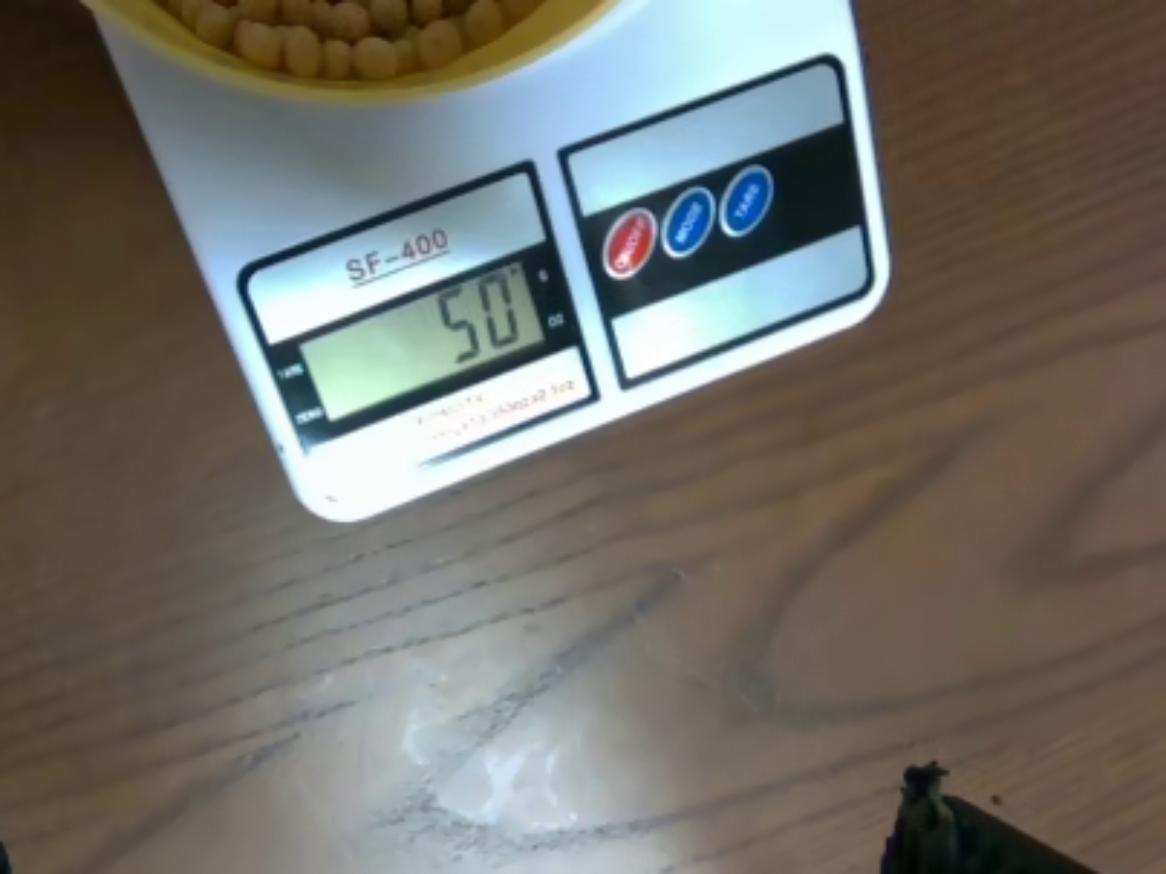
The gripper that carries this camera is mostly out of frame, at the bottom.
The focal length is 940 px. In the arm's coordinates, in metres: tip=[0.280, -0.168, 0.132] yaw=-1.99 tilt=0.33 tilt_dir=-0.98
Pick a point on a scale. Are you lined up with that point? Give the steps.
Scale: at (509, 255)
Spot straight below the gripper: (340, 555)
Offset right in the image: about 0.036 m
Offset up in the image: about 0.071 m
Image right, in the arm's axes = (cos(yaw), sin(yaw)) = (cos(-1.99), sin(-1.99)) = (-0.407, -0.913)
Image up, in the arm's axes = (-sin(yaw), cos(yaw)) = (0.913, -0.407)
Move = offset right * image right + offset up * image up = 0.036 * (-0.407, -0.913) + 0.071 * (0.913, -0.407) = (0.050, -0.062) m
Goal = tip + move = (0.280, -0.168) + (0.050, -0.062) = (0.330, -0.230) m
Length of the move = sqrt(0.050^2 + (-0.062)^2) = 0.080 m
Lined up (within 0.02 m)? 0.080 >= 0.02, so no
